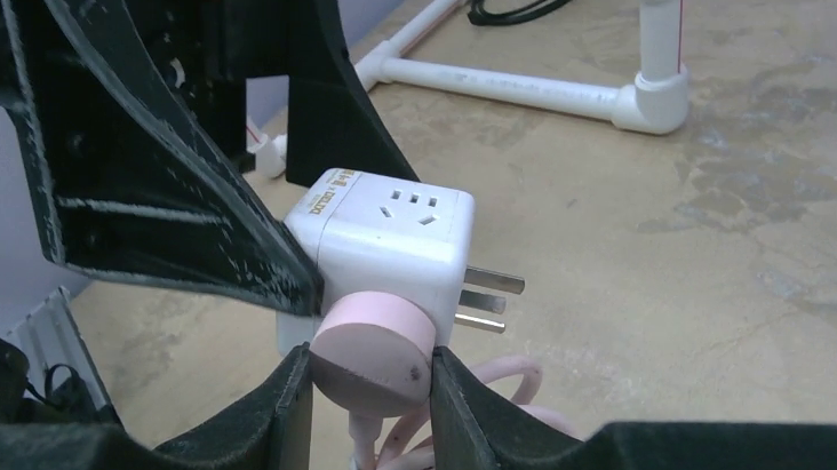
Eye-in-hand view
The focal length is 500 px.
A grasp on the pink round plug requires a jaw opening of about 3.2 cm.
